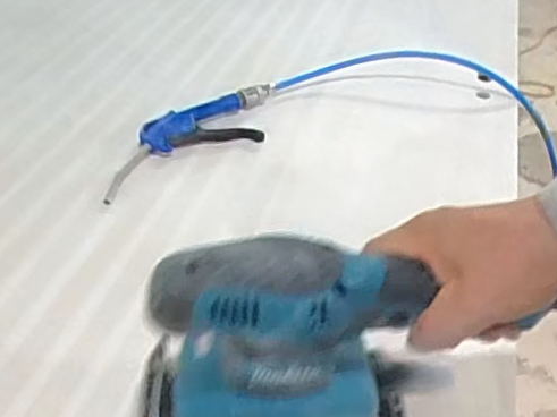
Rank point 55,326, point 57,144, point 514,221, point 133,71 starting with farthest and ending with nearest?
point 133,71 → point 57,144 → point 55,326 → point 514,221

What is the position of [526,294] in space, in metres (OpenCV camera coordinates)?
(0.134, 0.046, 0.373)

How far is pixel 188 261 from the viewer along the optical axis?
0.40 m

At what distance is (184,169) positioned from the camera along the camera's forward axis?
74.0 cm

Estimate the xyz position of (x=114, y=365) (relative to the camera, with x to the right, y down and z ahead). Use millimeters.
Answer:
(-130, 124, 530)

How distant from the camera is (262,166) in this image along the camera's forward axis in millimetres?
763

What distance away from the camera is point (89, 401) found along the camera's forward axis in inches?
19.59

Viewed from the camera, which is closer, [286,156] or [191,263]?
[191,263]

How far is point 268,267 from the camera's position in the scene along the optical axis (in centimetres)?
39.1

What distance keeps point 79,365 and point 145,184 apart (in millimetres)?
239

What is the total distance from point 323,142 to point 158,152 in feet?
0.65

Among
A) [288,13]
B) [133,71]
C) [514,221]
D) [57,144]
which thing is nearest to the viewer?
[514,221]

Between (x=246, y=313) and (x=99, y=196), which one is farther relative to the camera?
(x=99, y=196)

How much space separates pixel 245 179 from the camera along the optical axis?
74.9 cm

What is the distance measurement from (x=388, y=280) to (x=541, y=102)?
2.62 m

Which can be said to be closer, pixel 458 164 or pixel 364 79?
pixel 458 164

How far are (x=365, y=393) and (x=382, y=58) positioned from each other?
57.0 centimetres

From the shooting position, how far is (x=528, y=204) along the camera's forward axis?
379mm

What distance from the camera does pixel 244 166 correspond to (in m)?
0.76

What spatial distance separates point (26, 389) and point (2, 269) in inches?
5.51

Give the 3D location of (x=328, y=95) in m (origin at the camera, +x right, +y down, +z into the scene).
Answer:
(0.064, -0.145, 0.875)

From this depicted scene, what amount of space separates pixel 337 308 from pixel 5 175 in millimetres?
460

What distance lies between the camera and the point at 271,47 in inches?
47.36
